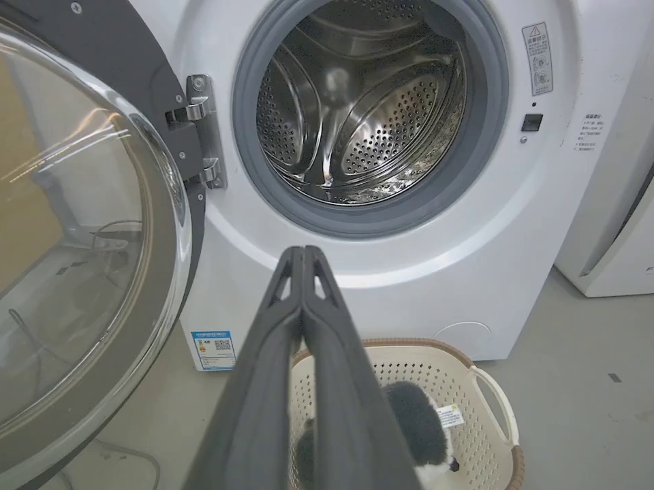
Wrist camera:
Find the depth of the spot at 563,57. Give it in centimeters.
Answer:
37.5
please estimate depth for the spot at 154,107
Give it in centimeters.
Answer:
29.8
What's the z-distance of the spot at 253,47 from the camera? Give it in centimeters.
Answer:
35.5
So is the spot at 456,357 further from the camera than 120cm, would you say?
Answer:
No
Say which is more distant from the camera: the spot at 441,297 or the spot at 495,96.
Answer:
spot at 441,297
